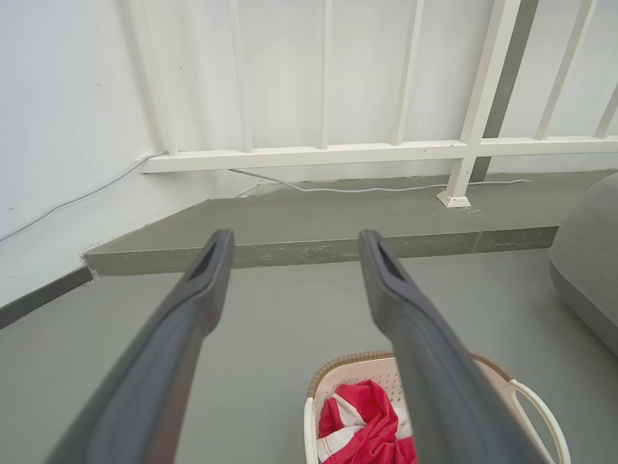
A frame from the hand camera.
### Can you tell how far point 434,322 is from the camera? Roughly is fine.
It's roughly 7 centimeters from the lens.

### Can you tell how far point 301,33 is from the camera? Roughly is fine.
It's roughly 86 centimeters from the lens.

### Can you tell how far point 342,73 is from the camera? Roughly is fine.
It's roughly 93 centimeters from the lens.

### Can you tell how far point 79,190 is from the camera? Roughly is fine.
It's roughly 68 centimeters from the lens.

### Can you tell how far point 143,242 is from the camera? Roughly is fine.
It's roughly 79 centimeters from the lens.

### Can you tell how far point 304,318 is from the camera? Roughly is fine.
It's roughly 70 centimeters from the lens.

